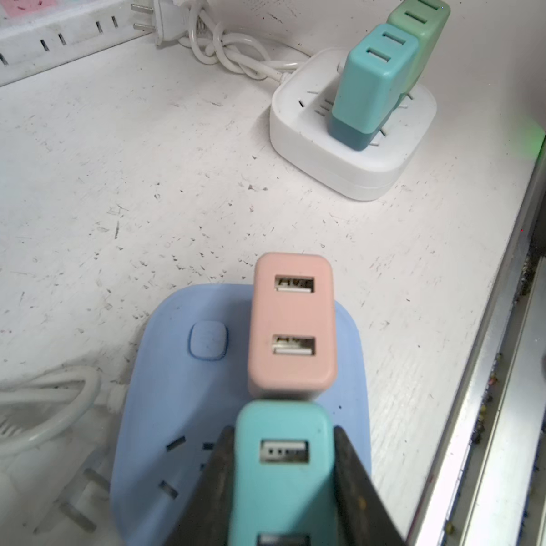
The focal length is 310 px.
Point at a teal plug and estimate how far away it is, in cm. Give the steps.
Position in the image: (284, 507)
Opposite edges: (235, 472), (333, 472)
Apparent span = 333 - 235 = 98 px
Physical span ≈ 2.4 cm
Depth = focal length · physical span / apparent span = 310 · 2.4 / 98 = 7.6 cm
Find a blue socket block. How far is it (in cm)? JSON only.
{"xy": [378, 65], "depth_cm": 14.9}
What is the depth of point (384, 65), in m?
0.15
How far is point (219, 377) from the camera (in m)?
0.12
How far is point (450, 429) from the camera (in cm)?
15.4
